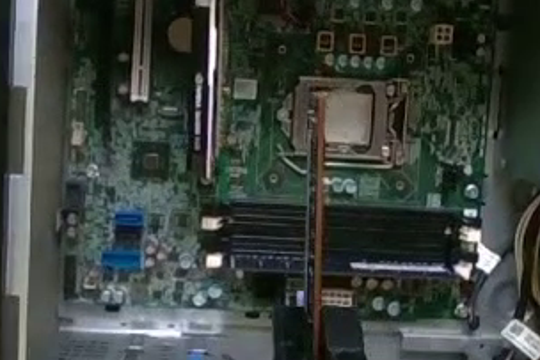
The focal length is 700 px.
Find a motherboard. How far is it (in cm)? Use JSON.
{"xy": [373, 23], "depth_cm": 40.7}
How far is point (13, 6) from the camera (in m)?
0.249
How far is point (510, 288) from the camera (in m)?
0.433
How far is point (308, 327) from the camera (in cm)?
16.1
